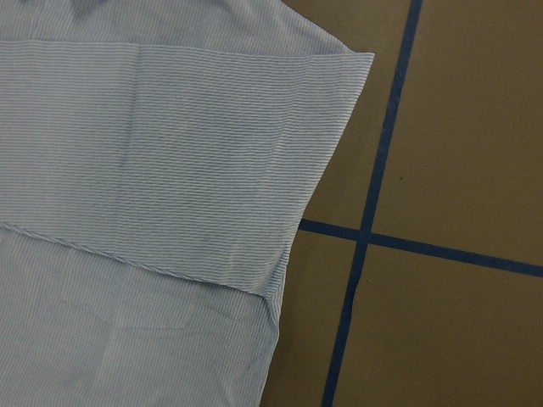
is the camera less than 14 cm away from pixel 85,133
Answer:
nope
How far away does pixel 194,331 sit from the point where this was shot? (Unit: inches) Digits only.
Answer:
13.2
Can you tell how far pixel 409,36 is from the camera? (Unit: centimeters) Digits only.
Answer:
34.2
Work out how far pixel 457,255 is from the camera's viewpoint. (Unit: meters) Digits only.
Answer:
0.346
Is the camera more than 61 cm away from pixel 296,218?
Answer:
nope
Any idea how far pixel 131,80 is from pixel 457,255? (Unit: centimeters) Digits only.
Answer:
32.0
